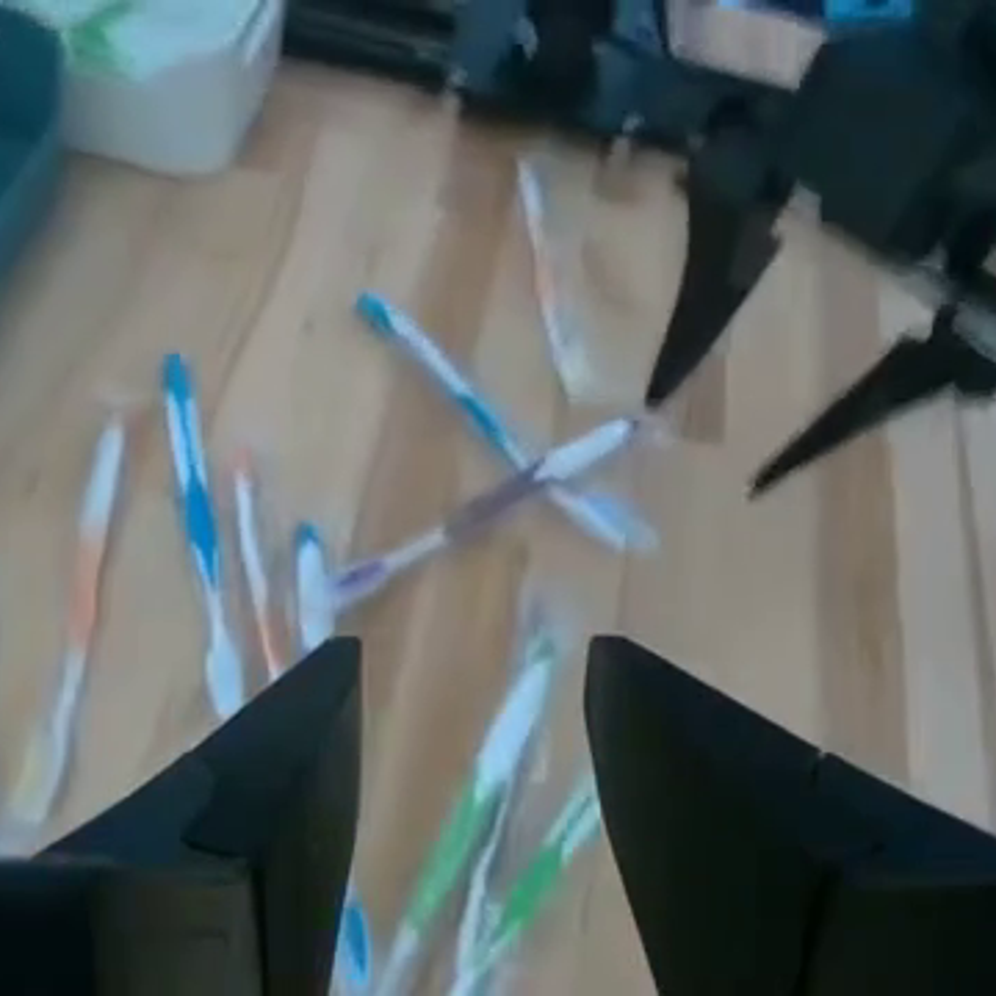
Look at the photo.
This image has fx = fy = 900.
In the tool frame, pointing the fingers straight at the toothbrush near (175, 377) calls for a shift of 12.1cm to the left and 3.2cm down.
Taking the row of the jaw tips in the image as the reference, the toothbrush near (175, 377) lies above it.
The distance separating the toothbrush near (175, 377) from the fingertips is 34.6cm.
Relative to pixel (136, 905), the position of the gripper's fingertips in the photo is higher.
